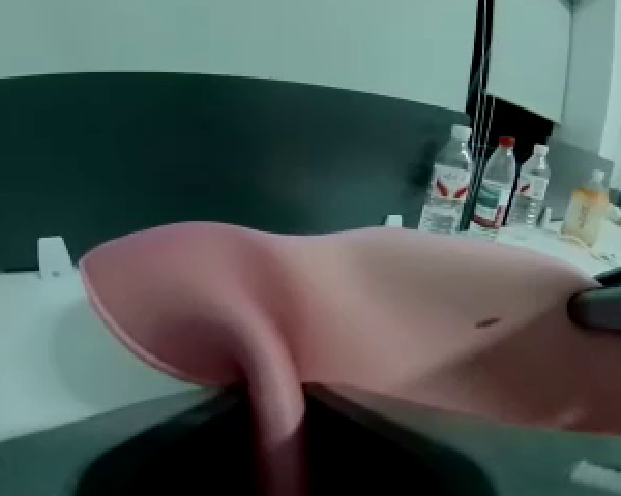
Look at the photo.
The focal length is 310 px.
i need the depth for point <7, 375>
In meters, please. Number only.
0.197

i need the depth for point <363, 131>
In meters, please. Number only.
0.452

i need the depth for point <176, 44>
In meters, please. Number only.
0.433

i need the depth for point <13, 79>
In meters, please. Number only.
0.225

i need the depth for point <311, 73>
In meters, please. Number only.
0.565

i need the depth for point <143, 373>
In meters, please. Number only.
0.244

